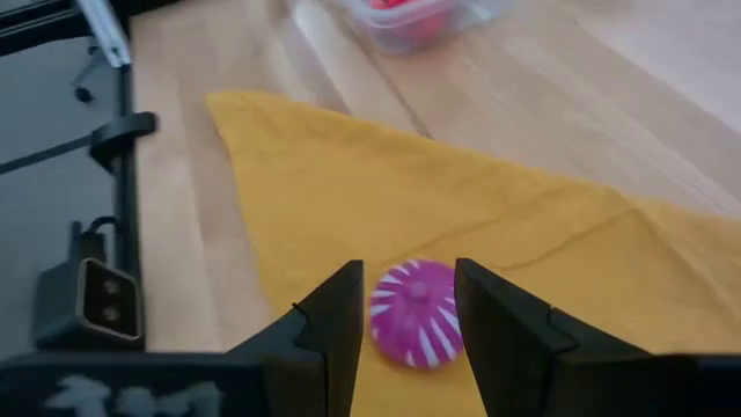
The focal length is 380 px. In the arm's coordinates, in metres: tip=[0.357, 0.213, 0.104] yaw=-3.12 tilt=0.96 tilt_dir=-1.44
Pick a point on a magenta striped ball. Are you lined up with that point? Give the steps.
Magenta striped ball: at (415, 330)
Going straight down, the gripper lands at: (419, 344)
Error right in the picture ~ -0.002 m
Error up in the picture ~ 0.005 m
Picture right, in the arm's axes = (cos(yaw), sin(yaw)) = (cos(-3.12), sin(-3.12)) = (-1.000, -0.022)
Picture up, in the arm's axes = (-sin(yaw), cos(yaw)) = (0.022, -1.000)
Move = error right * picture right + error up * picture up = -0.002 * (-1.000, -0.022) + 0.005 * (0.022, -1.000) = (0.002, -0.005) m
Goal = tip + move = (0.357, 0.213) + (0.002, -0.005) = (0.359, 0.208) m
Length of the move = sqrt(0.002**2 + (-0.005)**2) = 0.005 m
Lined up (within 0.02 m)? 0.005 < 0.02, so yes
